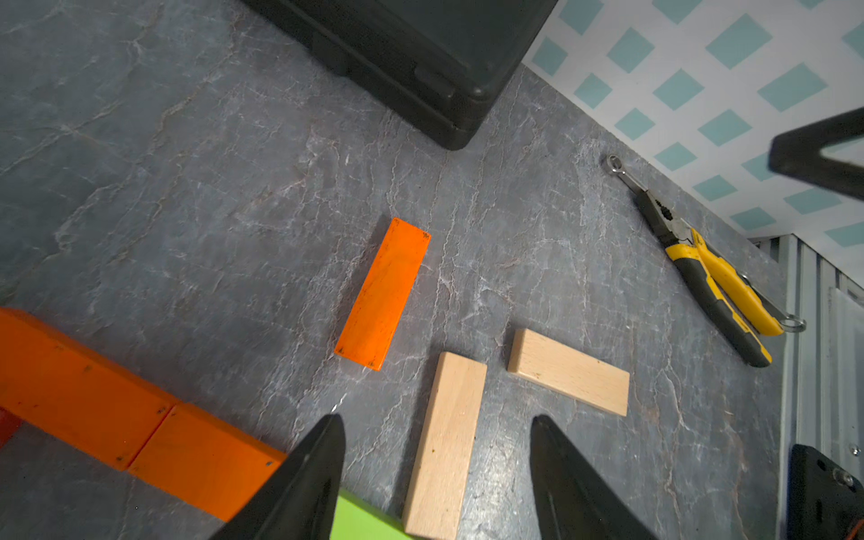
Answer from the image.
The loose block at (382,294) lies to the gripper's left.
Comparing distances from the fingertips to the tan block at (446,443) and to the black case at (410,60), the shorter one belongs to the tan block.
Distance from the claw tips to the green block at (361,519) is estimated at 10.4 cm.
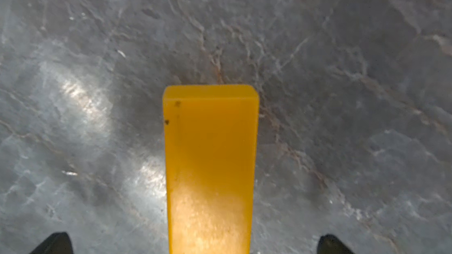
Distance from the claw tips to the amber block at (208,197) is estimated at 2.0 cm.
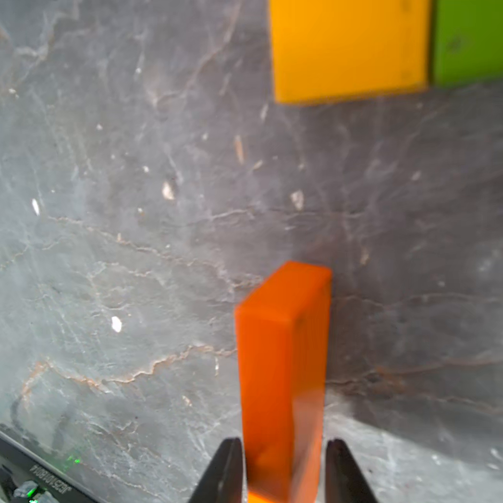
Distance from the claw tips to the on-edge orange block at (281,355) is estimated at 4.1 cm.
